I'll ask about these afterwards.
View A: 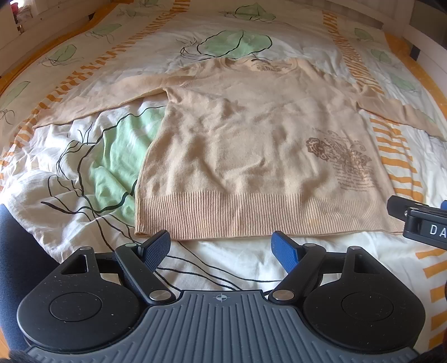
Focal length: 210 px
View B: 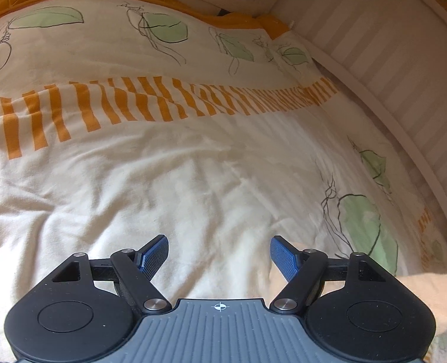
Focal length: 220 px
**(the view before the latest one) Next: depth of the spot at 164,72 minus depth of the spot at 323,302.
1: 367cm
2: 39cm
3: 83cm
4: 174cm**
2

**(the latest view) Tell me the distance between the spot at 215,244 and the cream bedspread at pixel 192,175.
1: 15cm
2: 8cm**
2

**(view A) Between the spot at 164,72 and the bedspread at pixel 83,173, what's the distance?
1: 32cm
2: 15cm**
1

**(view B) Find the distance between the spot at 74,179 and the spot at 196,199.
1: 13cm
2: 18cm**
1

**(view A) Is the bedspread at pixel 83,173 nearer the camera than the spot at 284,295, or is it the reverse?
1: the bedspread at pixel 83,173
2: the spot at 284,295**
2

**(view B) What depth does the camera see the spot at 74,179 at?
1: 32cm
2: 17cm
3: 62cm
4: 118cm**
2

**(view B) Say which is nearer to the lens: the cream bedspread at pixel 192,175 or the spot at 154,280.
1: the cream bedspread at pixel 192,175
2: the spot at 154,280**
2

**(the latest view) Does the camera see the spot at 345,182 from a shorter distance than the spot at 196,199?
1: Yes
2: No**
2

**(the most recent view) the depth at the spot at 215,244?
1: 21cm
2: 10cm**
1

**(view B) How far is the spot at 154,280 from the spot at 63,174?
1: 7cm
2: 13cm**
2

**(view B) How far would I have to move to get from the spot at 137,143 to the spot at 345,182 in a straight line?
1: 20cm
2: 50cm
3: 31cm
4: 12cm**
2

